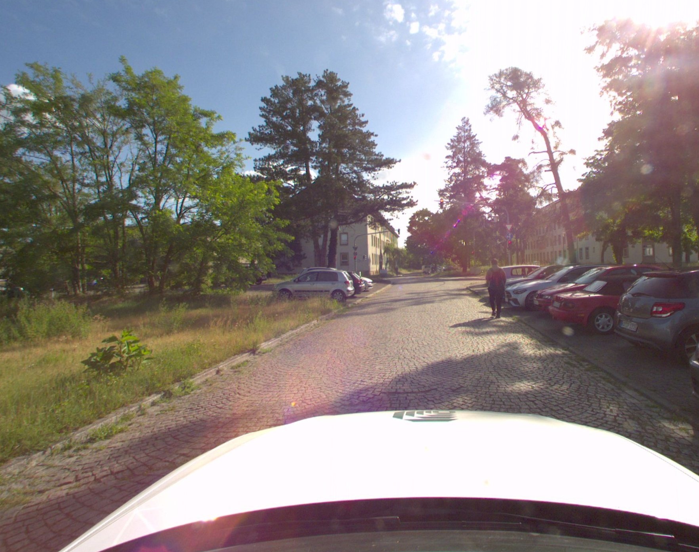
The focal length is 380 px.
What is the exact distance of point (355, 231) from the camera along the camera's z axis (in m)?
67.5

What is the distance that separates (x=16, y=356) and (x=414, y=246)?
68.7m

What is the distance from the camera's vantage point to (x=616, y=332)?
6.05 meters

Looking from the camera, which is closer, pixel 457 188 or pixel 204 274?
pixel 204 274

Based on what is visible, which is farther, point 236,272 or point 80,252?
point 80,252

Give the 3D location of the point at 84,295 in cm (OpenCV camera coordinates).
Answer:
(-997, 71, 1704)

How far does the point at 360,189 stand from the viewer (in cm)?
3640

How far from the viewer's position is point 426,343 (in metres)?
7.45

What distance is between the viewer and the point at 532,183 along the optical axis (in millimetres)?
34932

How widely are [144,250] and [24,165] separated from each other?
545cm

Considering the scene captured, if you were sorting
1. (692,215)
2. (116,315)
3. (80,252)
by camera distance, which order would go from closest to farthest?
(116,315), (692,215), (80,252)

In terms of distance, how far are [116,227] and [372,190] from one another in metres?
26.1

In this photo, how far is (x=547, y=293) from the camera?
10049mm

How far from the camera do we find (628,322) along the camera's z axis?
18.5ft

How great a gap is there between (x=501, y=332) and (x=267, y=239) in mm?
12102

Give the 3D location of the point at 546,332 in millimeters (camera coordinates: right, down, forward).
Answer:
(4461, 1266, 8013)

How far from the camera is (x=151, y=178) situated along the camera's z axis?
1636 centimetres

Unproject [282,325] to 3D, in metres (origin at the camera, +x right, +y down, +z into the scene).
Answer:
(-1.55, 1.20, 10.05)

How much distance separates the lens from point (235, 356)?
7418 mm

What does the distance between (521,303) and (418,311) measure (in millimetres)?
3474

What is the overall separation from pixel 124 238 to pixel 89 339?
11610mm

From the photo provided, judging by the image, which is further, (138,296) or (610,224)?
(610,224)

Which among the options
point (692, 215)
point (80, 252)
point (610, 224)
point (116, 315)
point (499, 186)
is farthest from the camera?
point (499, 186)
